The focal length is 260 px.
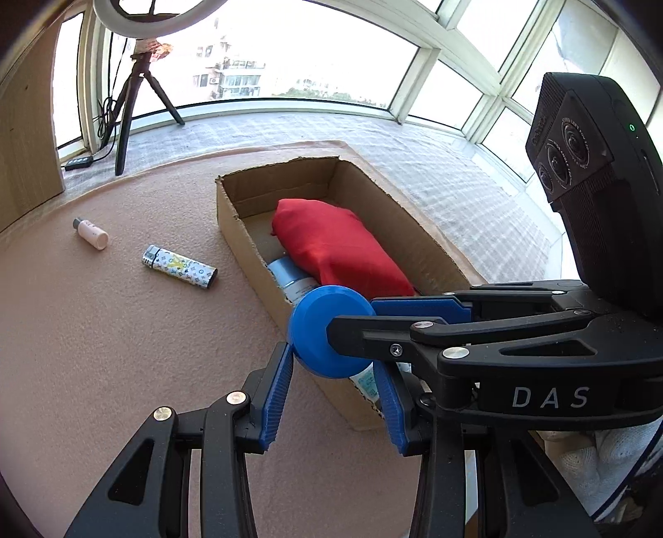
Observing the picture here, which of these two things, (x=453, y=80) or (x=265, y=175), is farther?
(x=453, y=80)

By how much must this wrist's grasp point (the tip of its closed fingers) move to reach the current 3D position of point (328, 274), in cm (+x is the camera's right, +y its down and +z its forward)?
(-0.3, -4.0, 4.7)

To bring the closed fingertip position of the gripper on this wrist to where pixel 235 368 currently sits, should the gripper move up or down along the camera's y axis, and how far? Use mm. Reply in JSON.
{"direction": "down", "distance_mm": 35}

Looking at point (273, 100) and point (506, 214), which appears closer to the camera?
point (273, 100)

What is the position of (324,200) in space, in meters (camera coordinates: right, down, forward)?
(-0.011, -0.109, 0.327)

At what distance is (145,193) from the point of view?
0.251 meters

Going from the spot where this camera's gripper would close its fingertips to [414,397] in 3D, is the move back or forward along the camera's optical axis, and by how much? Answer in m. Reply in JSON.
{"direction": "back", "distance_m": 0.052}

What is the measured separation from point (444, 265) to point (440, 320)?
0.186 meters

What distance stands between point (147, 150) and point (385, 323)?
463 mm

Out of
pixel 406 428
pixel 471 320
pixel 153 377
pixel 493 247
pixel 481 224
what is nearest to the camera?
pixel 406 428

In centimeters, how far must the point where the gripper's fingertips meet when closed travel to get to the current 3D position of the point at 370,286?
8.4

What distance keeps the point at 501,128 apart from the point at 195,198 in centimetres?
154.5

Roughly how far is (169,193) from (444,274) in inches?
13.60

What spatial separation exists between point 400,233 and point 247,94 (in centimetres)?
49.9

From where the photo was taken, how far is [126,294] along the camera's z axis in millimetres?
181

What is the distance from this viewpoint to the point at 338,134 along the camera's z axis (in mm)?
513

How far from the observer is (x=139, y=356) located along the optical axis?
0.524ft

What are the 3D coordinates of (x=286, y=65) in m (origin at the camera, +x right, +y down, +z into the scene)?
(-0.111, -0.519, 0.438)

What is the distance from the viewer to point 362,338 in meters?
0.099

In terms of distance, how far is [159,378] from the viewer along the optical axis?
0.517 ft

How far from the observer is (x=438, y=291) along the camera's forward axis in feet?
0.870

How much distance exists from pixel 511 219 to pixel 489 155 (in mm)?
811

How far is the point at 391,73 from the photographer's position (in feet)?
1.988

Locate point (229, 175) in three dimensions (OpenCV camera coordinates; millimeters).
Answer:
(-100, -104, 218)

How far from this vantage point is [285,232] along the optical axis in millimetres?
206

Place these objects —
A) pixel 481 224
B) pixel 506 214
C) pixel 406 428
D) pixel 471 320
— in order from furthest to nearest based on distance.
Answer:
pixel 506 214 → pixel 481 224 → pixel 471 320 → pixel 406 428
